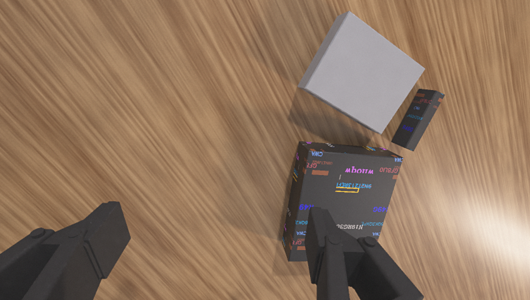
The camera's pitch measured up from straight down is 20°.
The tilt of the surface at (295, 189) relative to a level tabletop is 90°.
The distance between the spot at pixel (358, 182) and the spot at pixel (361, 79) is 85 mm.
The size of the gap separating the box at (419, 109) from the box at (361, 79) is 21 mm.
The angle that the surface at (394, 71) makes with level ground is 0°.
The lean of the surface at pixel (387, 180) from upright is 90°.
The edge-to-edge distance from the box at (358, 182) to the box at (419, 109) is 8 mm.
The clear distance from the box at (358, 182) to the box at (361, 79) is 17 mm.
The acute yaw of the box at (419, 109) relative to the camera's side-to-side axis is 69°.
